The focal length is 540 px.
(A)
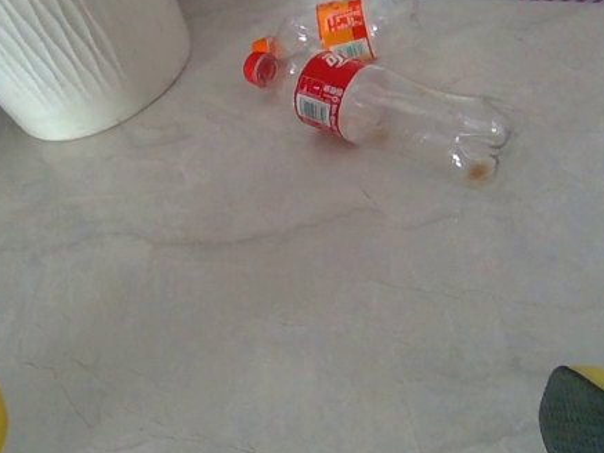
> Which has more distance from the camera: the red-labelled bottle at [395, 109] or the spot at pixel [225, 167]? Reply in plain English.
Probably the spot at pixel [225, 167].
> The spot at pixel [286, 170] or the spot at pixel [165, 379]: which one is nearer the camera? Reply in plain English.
The spot at pixel [165, 379] is closest.
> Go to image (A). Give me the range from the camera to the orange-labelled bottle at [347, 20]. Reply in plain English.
That's 0.462 m.
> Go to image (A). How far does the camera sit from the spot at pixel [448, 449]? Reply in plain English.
Depth: 0.290 m.
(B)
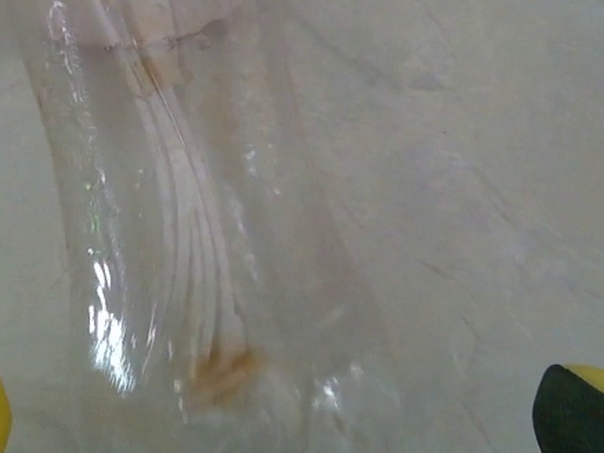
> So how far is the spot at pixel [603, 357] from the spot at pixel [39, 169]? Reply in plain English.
Estimated: 0.167 m.
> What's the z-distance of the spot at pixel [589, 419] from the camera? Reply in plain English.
0.083 m.
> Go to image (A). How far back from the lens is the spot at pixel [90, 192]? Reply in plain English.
About 0.486 m from the camera.
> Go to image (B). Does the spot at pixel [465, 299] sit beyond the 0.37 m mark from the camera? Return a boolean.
false
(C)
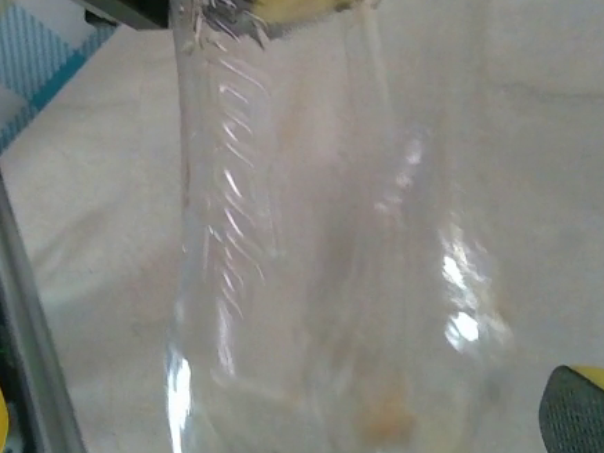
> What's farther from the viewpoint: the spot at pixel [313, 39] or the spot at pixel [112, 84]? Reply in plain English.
The spot at pixel [112, 84] sits farther back.
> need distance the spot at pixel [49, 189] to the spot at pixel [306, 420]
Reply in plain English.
About 0.356 m apart.
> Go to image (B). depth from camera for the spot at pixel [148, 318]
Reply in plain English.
Close to 0.131 m.
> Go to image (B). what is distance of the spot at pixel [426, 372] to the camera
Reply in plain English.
The camera is 0.152 m from the spot at pixel [426, 372].
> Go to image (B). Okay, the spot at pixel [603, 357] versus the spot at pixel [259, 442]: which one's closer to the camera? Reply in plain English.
The spot at pixel [259, 442], I think.
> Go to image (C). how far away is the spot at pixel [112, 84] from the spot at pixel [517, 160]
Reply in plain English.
Best guess: 0.400 m.
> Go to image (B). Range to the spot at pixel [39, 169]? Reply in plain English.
About 0.139 m from the camera.
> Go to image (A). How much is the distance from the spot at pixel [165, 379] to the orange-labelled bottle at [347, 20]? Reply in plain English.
Around 0.325 m.
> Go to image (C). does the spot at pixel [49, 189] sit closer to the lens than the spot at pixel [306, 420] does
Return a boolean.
false
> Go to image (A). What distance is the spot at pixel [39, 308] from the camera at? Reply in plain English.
Depth: 0.415 m.
